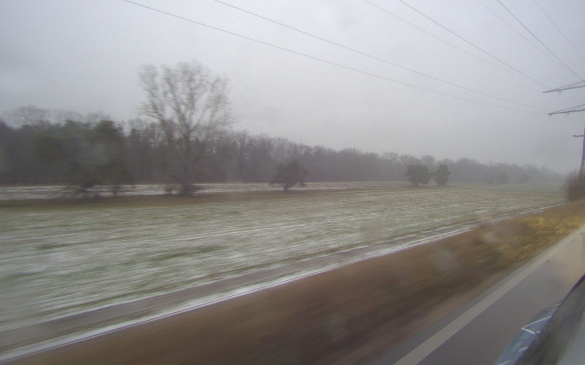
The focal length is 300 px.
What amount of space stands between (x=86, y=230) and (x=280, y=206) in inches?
969

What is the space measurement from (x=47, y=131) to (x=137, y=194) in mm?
17292

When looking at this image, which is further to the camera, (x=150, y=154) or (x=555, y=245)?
(x=150, y=154)

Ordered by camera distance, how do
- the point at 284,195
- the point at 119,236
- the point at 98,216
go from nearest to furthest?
the point at 119,236
the point at 98,216
the point at 284,195

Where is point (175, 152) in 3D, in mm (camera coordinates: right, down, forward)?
(-20284, -4597, 54386)

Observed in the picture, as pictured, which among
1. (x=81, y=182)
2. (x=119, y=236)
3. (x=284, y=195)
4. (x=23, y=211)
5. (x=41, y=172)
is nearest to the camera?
(x=119, y=236)

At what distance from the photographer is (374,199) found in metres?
59.5

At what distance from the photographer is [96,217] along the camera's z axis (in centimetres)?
3034

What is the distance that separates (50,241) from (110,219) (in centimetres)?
978

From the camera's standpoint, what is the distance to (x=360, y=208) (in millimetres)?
44009

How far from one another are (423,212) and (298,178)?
39.2 m

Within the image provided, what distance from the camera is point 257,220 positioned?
30801 mm

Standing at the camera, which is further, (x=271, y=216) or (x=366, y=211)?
(x=366, y=211)

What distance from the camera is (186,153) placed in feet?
181

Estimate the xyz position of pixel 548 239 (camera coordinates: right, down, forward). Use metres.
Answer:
(6.67, 1.50, 7.77)

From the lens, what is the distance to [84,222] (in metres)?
27.4

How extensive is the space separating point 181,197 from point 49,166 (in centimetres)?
1918

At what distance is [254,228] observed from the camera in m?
26.1

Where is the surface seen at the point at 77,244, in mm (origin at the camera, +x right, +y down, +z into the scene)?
(-13530, 4024, 19413)

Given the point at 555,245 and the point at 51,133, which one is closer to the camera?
the point at 555,245

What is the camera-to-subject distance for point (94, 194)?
45622 mm

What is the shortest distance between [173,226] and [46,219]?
13.0m

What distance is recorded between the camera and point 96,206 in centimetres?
3986
